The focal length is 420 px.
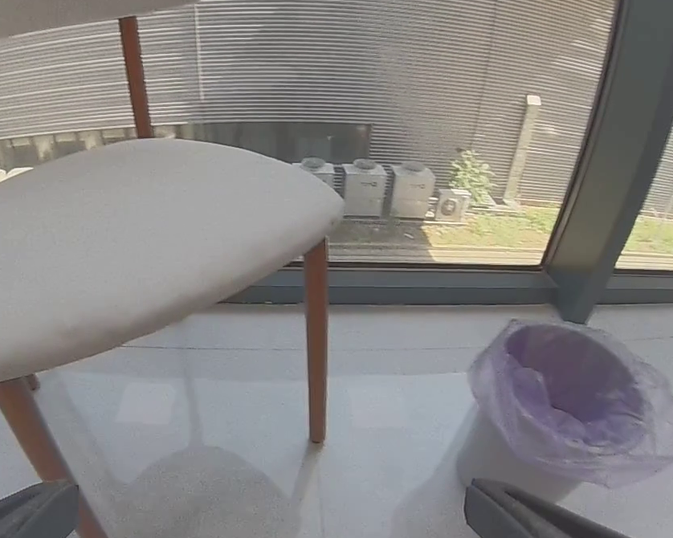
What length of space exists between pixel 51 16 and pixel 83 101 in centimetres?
34.4

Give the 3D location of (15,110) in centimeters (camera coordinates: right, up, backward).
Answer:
(-65.6, 34.6, -68.3)

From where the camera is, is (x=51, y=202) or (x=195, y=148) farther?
(x=195, y=148)

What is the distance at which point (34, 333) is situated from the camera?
0.716 feet

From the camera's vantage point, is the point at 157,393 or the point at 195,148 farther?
the point at 157,393

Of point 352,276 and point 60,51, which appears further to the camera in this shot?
point 352,276

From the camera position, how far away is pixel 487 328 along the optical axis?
0.94m

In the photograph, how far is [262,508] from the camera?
0.55m

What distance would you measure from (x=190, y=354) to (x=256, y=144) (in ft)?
1.47

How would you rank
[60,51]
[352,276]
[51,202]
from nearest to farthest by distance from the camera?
[51,202] → [60,51] → [352,276]

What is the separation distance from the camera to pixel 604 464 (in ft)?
1.35

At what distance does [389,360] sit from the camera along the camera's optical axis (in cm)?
83.0

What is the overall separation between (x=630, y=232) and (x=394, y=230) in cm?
52.9

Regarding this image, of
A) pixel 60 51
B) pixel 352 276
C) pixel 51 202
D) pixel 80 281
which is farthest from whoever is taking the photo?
pixel 352 276

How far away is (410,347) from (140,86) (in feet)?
2.29

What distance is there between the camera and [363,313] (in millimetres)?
936

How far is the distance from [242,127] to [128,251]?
0.58 meters

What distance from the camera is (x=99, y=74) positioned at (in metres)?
0.69

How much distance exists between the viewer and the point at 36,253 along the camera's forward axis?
281mm

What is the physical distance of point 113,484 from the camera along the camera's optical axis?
0.53 meters

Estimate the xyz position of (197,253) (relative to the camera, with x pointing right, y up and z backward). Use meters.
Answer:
(-0.104, 0.012, -0.303)

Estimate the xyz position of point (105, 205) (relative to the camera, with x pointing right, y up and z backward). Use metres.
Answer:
(-0.216, 0.062, -0.354)

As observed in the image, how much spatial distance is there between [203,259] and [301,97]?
59.1 centimetres
